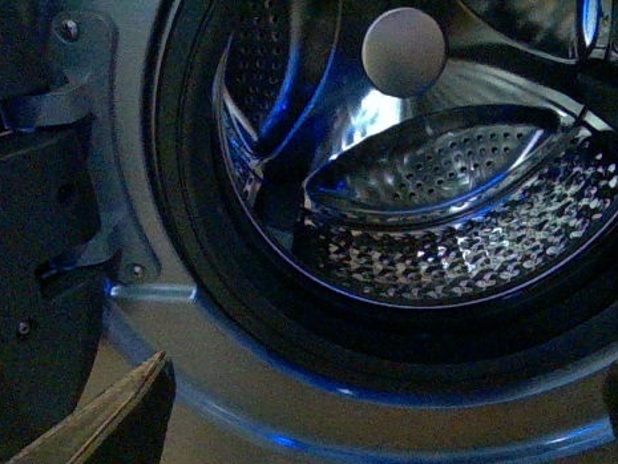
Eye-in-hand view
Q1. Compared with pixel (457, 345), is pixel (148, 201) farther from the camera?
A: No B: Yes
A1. A: No

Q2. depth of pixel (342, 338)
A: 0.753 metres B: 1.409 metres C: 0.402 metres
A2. C: 0.402 metres

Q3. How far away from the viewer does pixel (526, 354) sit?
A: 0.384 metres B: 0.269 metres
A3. A: 0.384 metres

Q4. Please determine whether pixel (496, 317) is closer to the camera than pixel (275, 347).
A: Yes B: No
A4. B: No

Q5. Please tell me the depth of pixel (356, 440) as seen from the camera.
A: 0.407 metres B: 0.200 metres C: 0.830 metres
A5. A: 0.407 metres

